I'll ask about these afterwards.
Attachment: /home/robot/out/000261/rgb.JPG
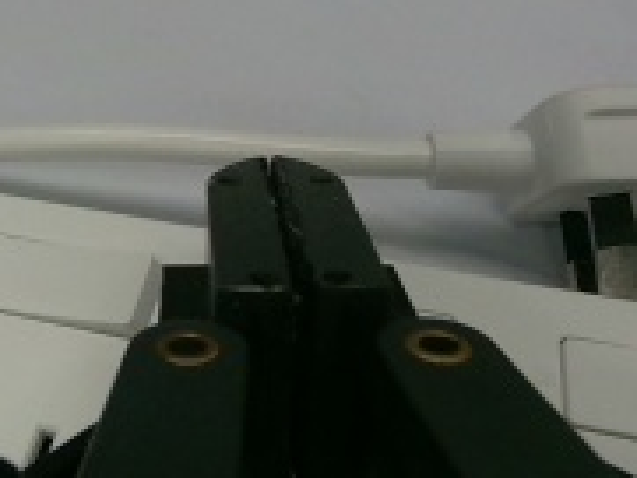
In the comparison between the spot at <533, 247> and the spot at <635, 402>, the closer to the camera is the spot at <635, 402>.
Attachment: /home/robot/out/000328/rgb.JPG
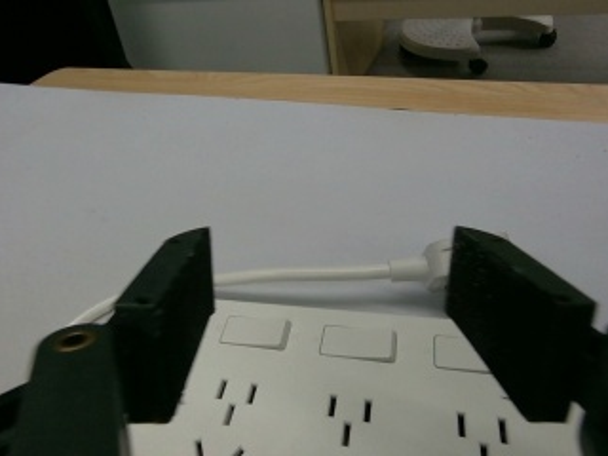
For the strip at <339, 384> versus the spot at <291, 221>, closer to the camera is the strip at <339, 384>.
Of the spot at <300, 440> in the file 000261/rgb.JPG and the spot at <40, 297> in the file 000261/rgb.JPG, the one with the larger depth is the spot at <40, 297> in the file 000261/rgb.JPG.
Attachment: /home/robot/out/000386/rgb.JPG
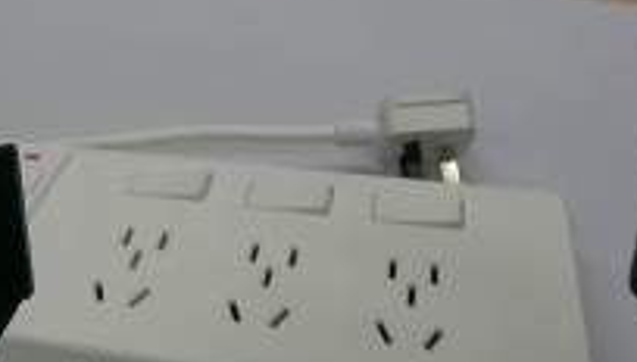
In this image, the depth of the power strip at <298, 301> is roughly 8 in.
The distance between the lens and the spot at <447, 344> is 8 in.
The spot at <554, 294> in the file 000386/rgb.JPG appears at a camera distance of 8 in.
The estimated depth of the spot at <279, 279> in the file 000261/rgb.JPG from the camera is 3 in.
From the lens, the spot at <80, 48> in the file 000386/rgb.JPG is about 14 in away.
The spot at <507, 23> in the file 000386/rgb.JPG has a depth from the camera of 14 in.
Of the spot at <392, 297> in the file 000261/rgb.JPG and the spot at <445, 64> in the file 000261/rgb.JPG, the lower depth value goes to the spot at <392, 297> in the file 000261/rgb.JPG.
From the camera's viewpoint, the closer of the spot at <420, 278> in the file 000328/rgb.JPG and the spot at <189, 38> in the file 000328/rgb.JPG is the spot at <420, 278> in the file 000328/rgb.JPG.
